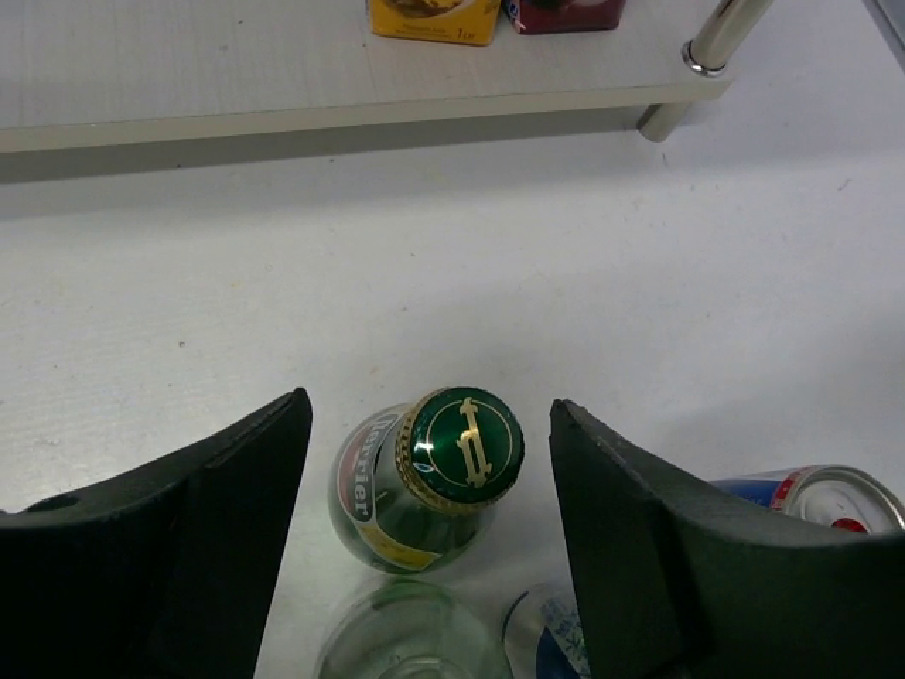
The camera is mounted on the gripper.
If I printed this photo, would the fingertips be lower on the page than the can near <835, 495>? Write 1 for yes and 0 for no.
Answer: 0.
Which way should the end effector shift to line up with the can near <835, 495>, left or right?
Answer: Right, as far as I can tell.
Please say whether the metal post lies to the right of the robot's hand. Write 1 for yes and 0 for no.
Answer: 1
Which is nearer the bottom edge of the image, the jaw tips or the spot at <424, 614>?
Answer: The spot at <424, 614> is closer to the bottom edge than the jaw tips.
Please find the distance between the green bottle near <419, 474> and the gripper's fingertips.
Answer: About 3.6 cm from the green bottle near <419, 474>.
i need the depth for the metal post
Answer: It's roughly 33.4 cm from the lens.
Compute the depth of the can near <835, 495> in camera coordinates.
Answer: Somewhere near 18.7 cm.
